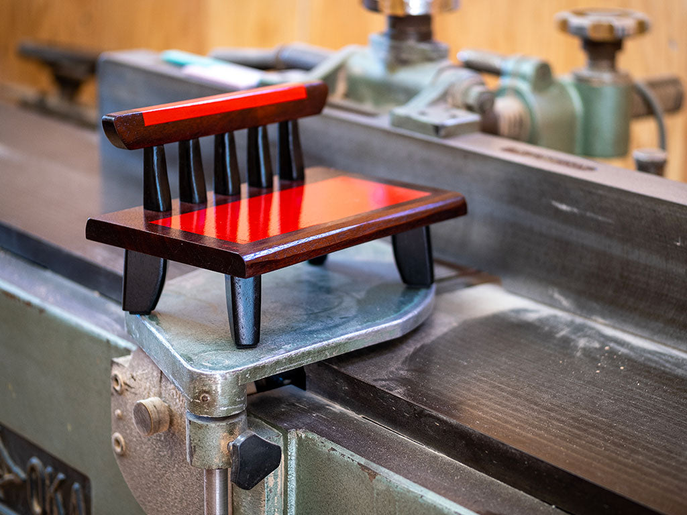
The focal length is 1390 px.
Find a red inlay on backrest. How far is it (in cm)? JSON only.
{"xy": [223, 103], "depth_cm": 109.7}
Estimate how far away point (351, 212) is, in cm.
109.6
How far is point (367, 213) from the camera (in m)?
1.090
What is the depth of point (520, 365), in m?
1.103
